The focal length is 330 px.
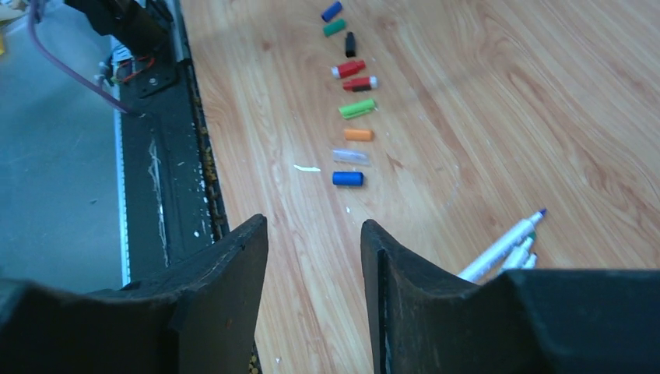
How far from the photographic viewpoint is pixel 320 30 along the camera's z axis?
0.456 m

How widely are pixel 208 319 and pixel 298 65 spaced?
41.7cm

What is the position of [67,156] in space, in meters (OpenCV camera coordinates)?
(-0.403, -0.045, 0.513)

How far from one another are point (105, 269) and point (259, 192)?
8.82 inches

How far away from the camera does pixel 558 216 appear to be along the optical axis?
0.299 metres

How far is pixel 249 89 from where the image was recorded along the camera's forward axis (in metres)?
0.456

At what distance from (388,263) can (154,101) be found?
1.682 feet

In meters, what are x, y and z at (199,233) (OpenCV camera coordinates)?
(-0.152, 0.058, 0.400)

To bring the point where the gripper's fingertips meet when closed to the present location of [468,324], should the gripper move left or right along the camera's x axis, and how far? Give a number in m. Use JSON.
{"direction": "right", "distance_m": 0.025}

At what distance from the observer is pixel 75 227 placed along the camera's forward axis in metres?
0.457

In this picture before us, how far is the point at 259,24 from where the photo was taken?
19.51 inches

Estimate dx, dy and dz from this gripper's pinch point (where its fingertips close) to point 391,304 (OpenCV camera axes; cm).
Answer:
(2.2, 1.1, -6.8)

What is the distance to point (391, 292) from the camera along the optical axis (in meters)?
0.082

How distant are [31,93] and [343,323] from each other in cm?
68.9

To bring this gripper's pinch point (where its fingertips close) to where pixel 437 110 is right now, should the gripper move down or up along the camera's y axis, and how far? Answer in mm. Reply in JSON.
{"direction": "up", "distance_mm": 100}

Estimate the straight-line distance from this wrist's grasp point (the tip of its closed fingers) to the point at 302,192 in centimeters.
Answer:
23.1

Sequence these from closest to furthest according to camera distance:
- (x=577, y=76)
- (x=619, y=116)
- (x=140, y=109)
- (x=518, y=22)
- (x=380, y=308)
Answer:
(x=380, y=308), (x=619, y=116), (x=577, y=76), (x=518, y=22), (x=140, y=109)

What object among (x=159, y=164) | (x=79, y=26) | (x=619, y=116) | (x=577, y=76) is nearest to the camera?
(x=619, y=116)

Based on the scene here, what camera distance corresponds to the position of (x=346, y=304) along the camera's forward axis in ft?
1.065

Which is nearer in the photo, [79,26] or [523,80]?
[523,80]

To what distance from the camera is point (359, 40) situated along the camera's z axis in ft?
1.417

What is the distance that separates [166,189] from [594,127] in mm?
485

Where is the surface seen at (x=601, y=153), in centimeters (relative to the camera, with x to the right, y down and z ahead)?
(25.5, -3.0, 30.6)

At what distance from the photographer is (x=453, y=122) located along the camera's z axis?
0.358 metres

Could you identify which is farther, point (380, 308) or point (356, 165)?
point (356, 165)

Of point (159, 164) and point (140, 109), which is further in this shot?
point (140, 109)

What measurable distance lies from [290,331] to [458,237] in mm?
187
